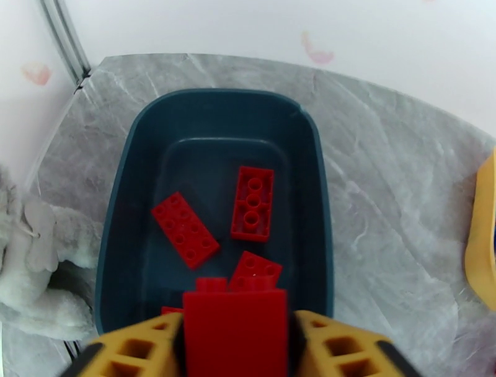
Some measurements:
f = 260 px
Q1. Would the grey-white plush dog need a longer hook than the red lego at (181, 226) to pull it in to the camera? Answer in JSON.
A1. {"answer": "no"}

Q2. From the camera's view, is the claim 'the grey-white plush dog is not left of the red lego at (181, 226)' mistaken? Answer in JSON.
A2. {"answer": "yes"}

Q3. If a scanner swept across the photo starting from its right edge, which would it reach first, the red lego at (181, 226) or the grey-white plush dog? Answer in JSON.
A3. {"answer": "the red lego"}

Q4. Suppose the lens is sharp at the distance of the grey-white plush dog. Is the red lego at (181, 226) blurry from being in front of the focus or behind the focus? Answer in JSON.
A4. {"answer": "behind the focus"}

